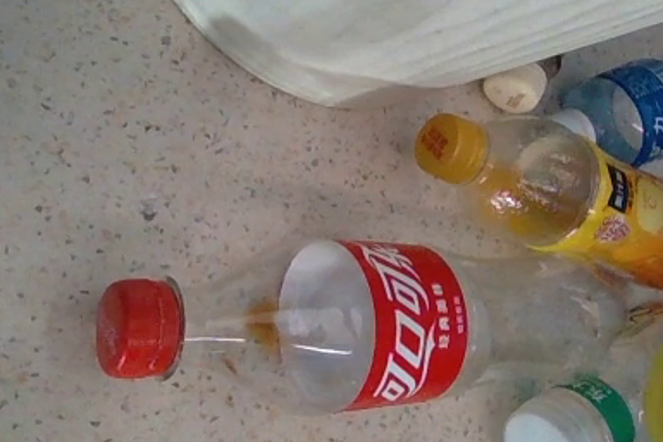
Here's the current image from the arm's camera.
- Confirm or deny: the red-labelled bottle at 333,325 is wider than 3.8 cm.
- yes
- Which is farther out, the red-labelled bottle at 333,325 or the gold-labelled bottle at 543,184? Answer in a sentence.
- Of the red-labelled bottle at 333,325 and the gold-labelled bottle at 543,184, the more remote from the camera is the gold-labelled bottle.
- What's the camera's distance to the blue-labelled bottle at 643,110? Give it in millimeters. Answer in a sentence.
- The blue-labelled bottle at 643,110 sits 378 mm from the camera.
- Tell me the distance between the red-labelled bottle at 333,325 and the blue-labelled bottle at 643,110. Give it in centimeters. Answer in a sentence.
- The red-labelled bottle at 333,325 and the blue-labelled bottle at 643,110 are 24.5 cm apart.
